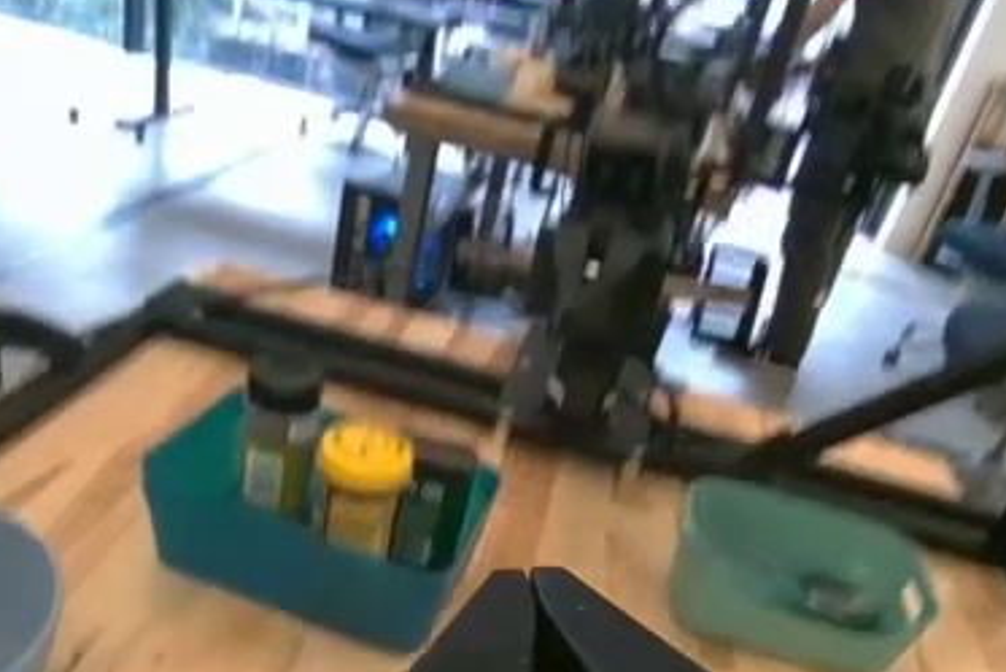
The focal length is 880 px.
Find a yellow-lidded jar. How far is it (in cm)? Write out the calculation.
Location: (365, 449)
Edges: (340, 544), (376, 426)
Apparent span = √((376 − 340)² + (544 − 426)²) = 123 px
True span ≈ 6.5 cm
Distance from the camera = focal length × true span / apparent span = 880 × 6.5 / 123 = 46.5 cm
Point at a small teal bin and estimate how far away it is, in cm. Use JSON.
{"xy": [265, 557], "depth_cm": 47.4}
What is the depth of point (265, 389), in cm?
50.3
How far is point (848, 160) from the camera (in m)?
1.85
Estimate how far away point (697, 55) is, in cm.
50.3
